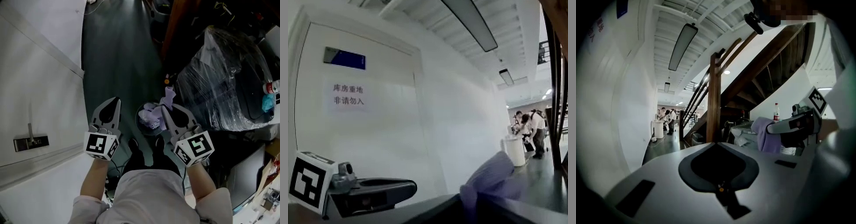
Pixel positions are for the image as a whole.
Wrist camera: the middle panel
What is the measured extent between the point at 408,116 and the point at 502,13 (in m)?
1.700

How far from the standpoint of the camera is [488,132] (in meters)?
2.398

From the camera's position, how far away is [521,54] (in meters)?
2.247

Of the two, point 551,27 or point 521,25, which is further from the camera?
point 521,25

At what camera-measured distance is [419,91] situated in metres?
1.277

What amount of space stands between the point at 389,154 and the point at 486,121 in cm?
212.8

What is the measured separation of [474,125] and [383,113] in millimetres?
1473

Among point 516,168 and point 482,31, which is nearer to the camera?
point 482,31

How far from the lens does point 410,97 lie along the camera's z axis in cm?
118.4

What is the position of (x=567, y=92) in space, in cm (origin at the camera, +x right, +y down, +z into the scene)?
(126.2, -24.0, 80.2)

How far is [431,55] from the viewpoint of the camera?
1.586 m

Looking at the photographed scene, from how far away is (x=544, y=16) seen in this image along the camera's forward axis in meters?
0.726

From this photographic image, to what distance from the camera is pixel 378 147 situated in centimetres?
86.5

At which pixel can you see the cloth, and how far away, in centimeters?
(488, 172), 9.1 centimeters

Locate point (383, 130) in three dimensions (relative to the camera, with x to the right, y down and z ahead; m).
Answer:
(-0.306, 0.119, 0.921)

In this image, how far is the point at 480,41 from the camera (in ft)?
4.834

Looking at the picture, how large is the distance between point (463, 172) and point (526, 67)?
319.4 centimetres

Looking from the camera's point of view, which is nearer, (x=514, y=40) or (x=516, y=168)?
(x=514, y=40)
